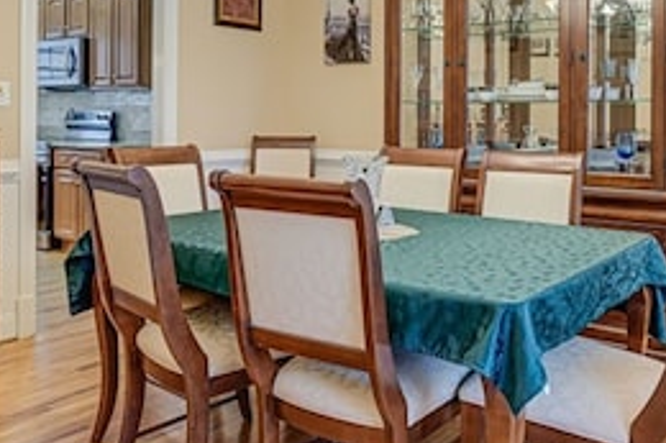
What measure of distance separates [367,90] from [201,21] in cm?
109

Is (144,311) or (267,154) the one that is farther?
(267,154)

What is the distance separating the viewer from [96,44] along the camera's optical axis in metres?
5.77

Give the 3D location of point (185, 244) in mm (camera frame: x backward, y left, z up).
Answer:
(-2220, 422, -53)

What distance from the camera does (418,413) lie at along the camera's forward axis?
1.76 m

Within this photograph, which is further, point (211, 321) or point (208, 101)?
point (208, 101)

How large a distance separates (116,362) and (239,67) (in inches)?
99.3

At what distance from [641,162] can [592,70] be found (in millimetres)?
473

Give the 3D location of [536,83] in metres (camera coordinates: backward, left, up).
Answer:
(-3.39, -0.99, 0.67)

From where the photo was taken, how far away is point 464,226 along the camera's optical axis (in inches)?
96.5

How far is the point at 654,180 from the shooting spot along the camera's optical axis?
299cm

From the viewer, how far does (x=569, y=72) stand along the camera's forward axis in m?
3.20

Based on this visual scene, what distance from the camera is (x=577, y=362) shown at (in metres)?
1.86

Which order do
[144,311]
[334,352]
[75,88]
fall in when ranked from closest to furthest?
[334,352] → [144,311] → [75,88]

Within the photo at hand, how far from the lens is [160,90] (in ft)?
14.3

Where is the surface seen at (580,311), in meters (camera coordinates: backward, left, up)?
(-1.73, -0.59, -0.21)

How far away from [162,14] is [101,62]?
5.59 feet

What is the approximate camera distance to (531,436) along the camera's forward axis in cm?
171

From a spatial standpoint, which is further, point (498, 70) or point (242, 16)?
point (242, 16)

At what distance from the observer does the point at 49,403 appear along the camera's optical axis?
9.97 ft

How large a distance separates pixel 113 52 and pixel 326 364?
4330 millimetres

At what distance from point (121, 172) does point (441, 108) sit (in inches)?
81.6

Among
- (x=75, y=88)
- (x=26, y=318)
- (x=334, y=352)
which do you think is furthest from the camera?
(x=75, y=88)
